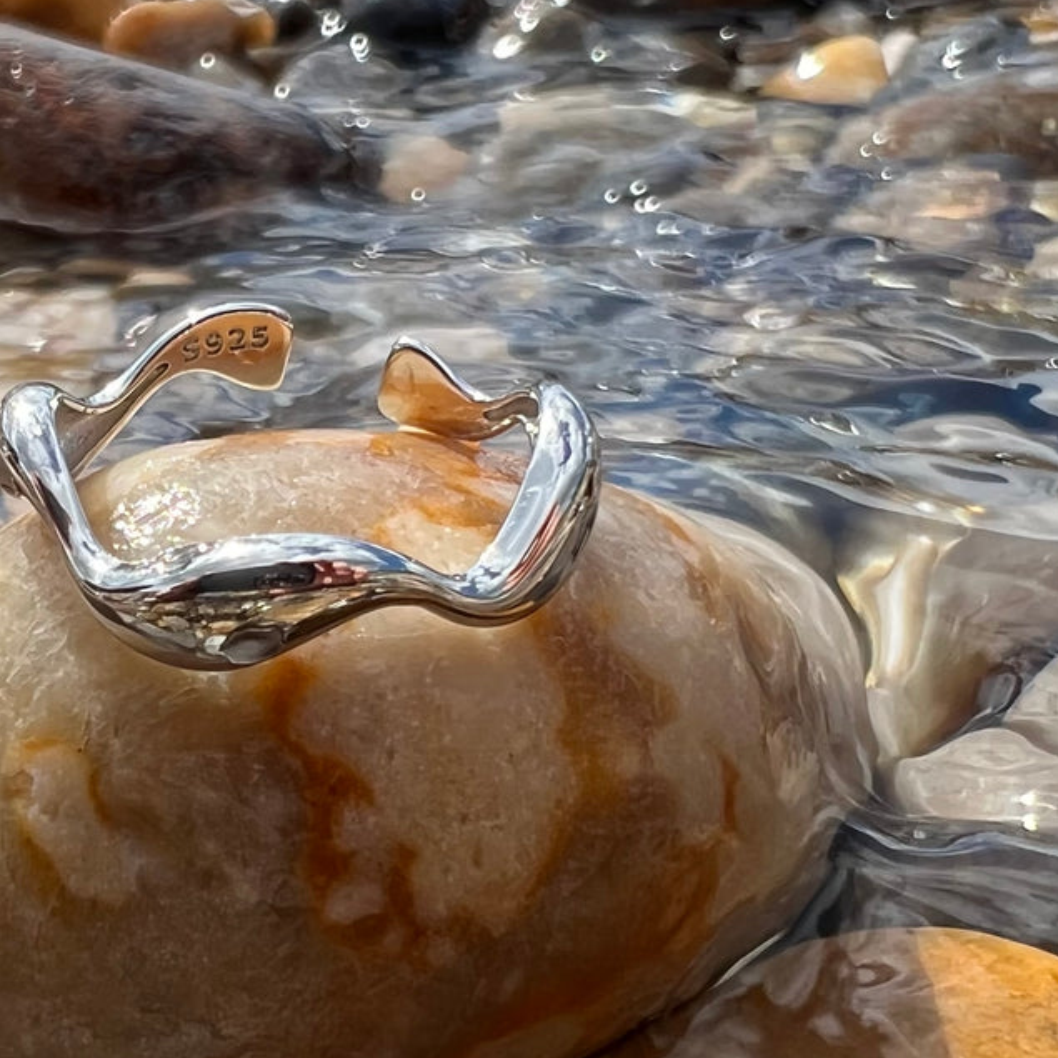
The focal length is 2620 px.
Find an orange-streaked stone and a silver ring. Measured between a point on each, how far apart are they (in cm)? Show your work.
Orange-streaked stone: at (287, 837), depth ~ 9.4 cm
Silver ring: at (299, 563), depth ~ 9.0 cm
Gap in the image plane ~ 1.0 cm
Depth gap = 9.4 - 9.0 = 0.4 cm
Distance = sqrt(gap in the image plane**2 + depth gap**2) = sqrt(1.0**2 + 0.4**2) = 1.1 cm
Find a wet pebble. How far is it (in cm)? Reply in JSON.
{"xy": [85, 130], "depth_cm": 17.7}
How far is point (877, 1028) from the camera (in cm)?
9.8
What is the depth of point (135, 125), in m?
0.178
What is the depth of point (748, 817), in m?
0.099
